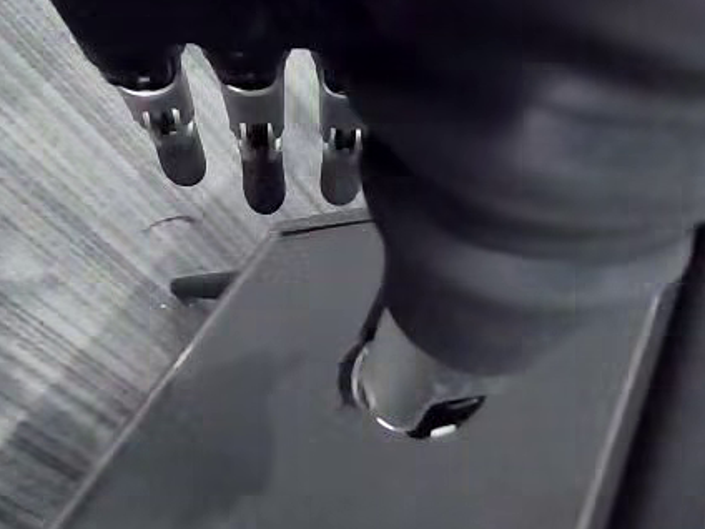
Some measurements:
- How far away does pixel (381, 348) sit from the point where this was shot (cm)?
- Roughly 11.7 cm from the viewpoint.
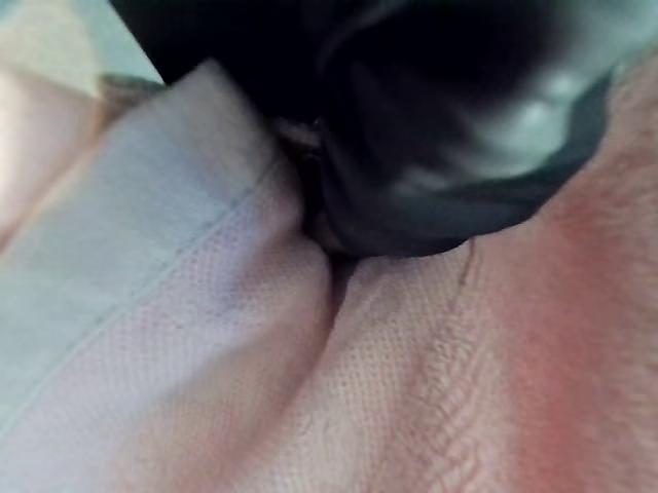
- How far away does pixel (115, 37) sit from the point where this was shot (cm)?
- Roughly 7.9 cm from the viewpoint.
